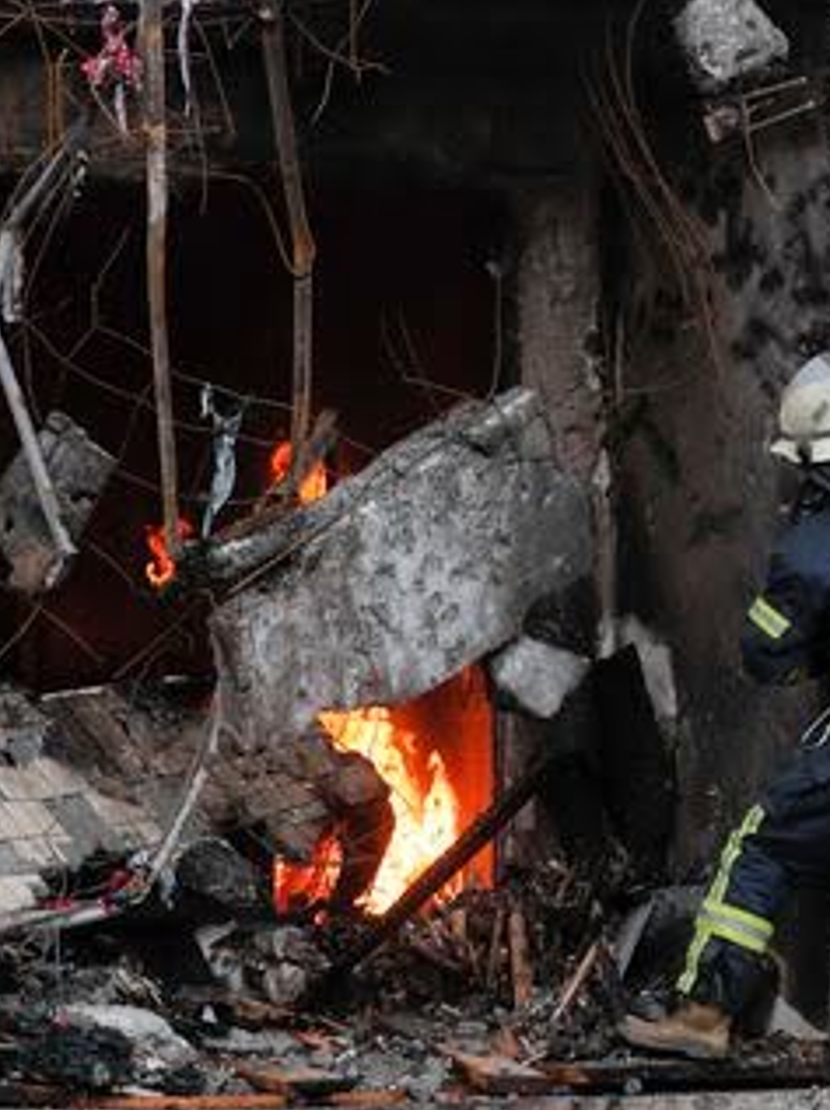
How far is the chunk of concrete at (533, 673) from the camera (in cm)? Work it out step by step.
Opposite edges: (495, 655), (573, 693)
Actual size ≈ 26.7 cm
Size in the image = √((573 − 495)² + (693 − 655)²) = 87 px
Focal length ≈ 3500 px
Depth = focal length × actual size / size in the image = 3500 × 26.7 / 87 = 1074.1 cm
